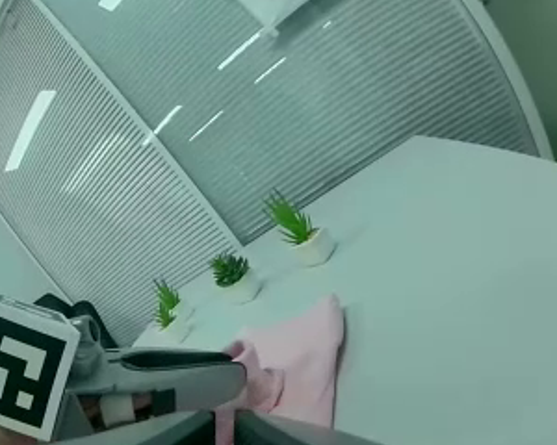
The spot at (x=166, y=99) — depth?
Its depth is about 36.8 inches.
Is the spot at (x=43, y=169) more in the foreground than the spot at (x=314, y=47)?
no
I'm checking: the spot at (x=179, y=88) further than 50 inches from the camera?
no
